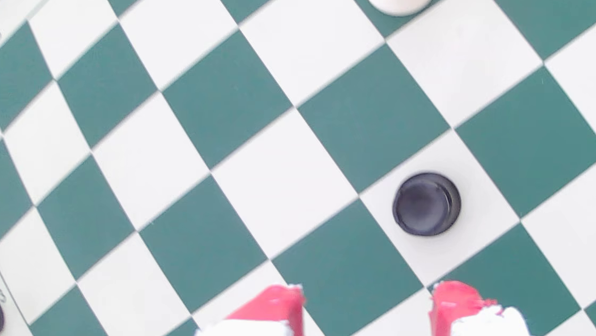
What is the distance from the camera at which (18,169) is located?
0.815 ft

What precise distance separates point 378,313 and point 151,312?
8.3cm

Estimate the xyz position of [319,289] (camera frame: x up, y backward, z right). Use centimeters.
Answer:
(-4.0, -21.3, 0.7)

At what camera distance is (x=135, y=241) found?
23.1 centimetres

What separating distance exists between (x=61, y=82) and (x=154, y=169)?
0.06 m

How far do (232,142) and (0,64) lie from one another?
0.398ft

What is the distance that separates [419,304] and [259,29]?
107mm

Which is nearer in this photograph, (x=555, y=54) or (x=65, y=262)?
(x=555, y=54)

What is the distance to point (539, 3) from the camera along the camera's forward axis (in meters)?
0.20

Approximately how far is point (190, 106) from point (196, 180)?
0.086ft

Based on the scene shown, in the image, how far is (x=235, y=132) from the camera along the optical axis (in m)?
0.22

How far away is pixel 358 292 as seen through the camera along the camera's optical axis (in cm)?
21.0

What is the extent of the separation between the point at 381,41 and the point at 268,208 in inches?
2.61

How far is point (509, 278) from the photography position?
19.7cm

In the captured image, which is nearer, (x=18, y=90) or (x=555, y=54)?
(x=555, y=54)

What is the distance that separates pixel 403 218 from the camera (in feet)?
0.63

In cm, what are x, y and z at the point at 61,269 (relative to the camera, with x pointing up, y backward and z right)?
(-3.9, -24.0, -9.5)

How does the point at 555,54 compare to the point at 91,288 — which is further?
the point at 91,288

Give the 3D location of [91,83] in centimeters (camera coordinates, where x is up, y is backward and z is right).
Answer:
(3.2, -24.0, -8.1)

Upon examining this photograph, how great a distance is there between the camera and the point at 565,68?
7.69 inches

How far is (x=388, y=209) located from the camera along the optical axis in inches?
8.20
